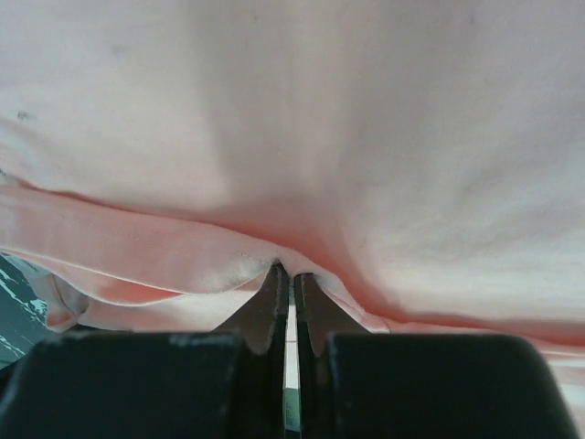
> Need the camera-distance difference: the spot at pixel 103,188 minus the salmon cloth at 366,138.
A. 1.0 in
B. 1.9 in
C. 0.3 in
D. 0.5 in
B. 1.9 in
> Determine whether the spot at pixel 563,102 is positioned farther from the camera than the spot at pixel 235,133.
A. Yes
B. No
B. No
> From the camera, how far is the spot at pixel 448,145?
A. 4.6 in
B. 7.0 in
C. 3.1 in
A. 4.6 in
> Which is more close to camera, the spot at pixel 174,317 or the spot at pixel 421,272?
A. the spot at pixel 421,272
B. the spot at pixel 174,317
A. the spot at pixel 421,272
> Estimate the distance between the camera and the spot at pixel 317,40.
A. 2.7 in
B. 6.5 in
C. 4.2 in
C. 4.2 in
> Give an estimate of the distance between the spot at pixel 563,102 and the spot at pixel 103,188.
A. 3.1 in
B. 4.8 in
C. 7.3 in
C. 7.3 in
